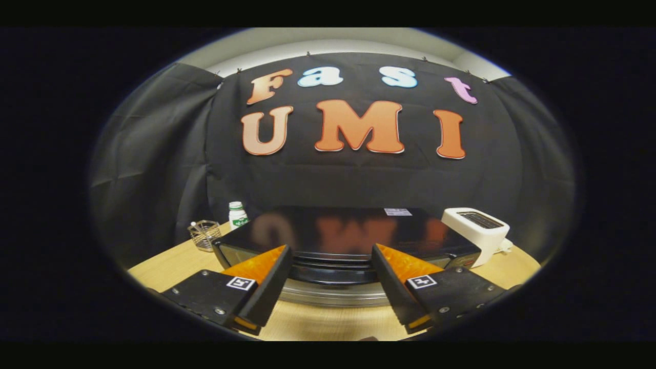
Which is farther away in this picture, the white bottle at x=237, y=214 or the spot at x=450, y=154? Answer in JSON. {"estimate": "spot at x=450, y=154"}
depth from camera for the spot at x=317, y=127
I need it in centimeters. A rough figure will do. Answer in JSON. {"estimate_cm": 65}
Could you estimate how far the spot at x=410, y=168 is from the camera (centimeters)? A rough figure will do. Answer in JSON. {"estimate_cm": 62}
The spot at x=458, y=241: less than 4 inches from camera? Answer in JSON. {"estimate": false}
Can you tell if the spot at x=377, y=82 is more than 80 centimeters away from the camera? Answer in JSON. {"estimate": false}
